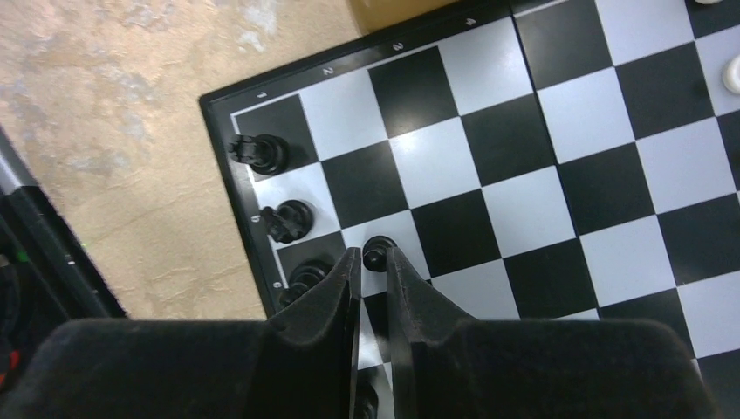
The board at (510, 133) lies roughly 7.6 cm from the fingertips.
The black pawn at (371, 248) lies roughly 1.4 cm from the fingertips.
